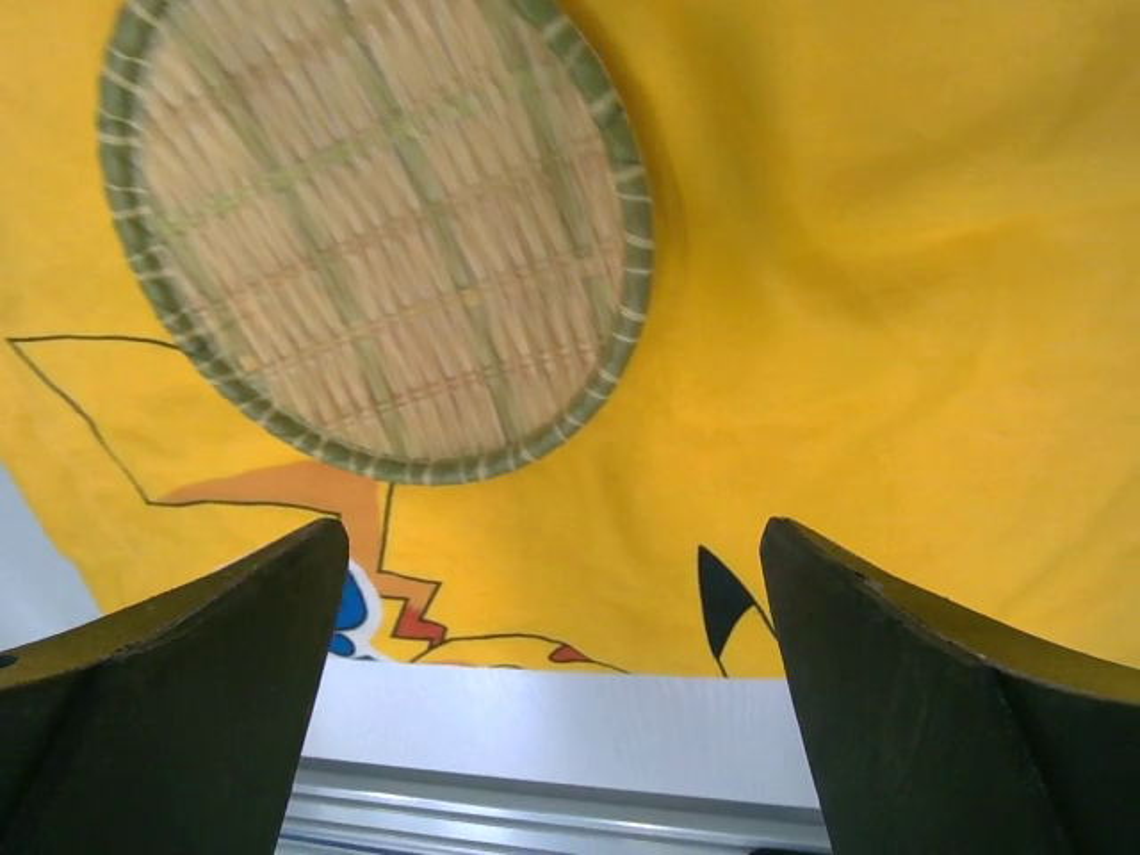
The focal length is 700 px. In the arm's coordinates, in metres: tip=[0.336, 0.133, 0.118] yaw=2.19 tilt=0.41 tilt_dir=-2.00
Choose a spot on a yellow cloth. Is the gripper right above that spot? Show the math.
Yellow cloth: at (887, 357)
Spot straight below the gripper: (611, 371)
Gap right in the picture ≈ 0.084 m
Gap up in the picture ≈ 0.006 m
Picture right, in the arm's axes = (cos(yaw), sin(yaw)) = (cos(2.19), sin(2.19)) = (-0.580, 0.814)
Picture up, in the arm's axes = (-sin(yaw), cos(yaw)) = (-0.814, -0.580)
Move = gap right × picture right + gap up × picture up = 0.084 × (-0.580, 0.814) + 0.006 × (-0.814, -0.580) = (-0.054, 0.065) m
Target = tip + move = (0.336, 0.133) + (-0.054, 0.065) = (0.282, 0.198) m
Length of the move = √((-0.054)² + 0.065²) = 0.085 m
Lined up (within 0.02 m)? 0.085 ≥ 0.02, so no
